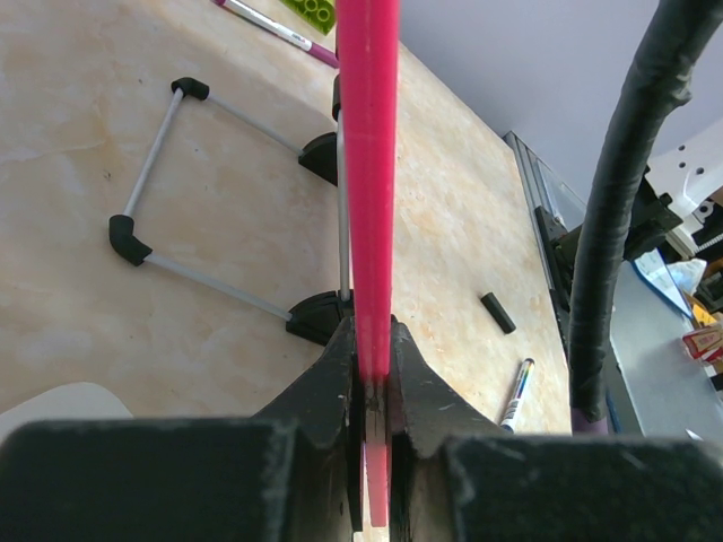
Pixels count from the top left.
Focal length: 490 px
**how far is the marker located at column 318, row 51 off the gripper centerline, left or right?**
It comes to 5.7 cm left.

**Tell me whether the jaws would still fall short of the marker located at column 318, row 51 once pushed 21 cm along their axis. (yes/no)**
yes

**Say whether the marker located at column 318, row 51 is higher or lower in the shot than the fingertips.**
In the shot, the marker located at column 318, row 51 appears higher than the fingertips.

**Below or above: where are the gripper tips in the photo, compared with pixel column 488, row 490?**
In the photo, the gripper tips are above pixel column 488, row 490.

